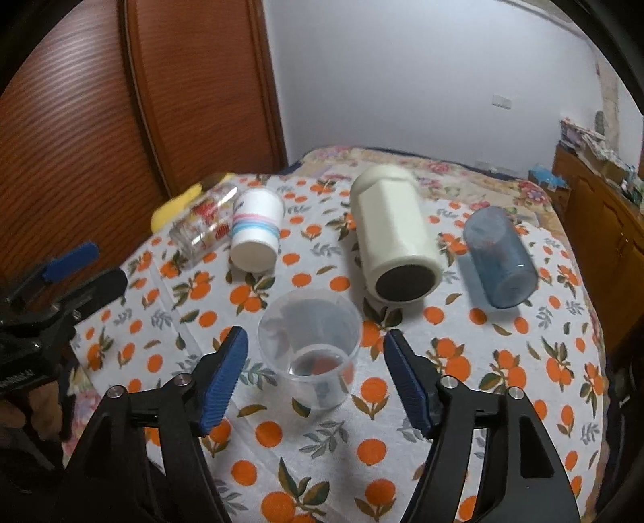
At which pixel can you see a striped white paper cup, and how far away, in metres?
[257, 233], 0.245 metres

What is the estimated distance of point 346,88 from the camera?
1650 millimetres

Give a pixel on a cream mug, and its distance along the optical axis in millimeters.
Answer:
[394,237], 192 millimeters

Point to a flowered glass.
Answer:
(201,225)

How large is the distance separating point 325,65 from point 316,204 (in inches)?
77.44

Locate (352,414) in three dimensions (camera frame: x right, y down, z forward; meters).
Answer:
(0.027, 0.108, 0.157)

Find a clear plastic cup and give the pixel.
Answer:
(310, 346)

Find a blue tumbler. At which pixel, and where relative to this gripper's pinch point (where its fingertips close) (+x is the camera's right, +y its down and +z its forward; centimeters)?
(501, 257), offset (17.5, -4.5, 5.7)

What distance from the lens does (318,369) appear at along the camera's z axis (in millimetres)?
147

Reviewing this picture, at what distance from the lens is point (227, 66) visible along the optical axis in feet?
2.50

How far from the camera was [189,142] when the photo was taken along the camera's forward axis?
75.4 cm

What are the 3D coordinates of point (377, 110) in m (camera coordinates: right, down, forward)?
(0.505, -1.289, 1.694)

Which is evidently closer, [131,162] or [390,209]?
[390,209]

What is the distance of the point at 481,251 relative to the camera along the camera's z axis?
0.21 metres

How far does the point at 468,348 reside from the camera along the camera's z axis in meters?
0.18

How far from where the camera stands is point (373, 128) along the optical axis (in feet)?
5.99

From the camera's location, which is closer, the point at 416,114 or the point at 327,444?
the point at 327,444

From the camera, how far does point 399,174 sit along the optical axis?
23.9 cm

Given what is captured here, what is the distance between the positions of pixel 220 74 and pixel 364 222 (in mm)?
1029

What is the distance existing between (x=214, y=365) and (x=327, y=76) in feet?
7.35

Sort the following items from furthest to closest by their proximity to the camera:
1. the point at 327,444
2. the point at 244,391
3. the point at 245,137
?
the point at 245,137 → the point at 244,391 → the point at 327,444

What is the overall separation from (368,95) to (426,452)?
2170 mm
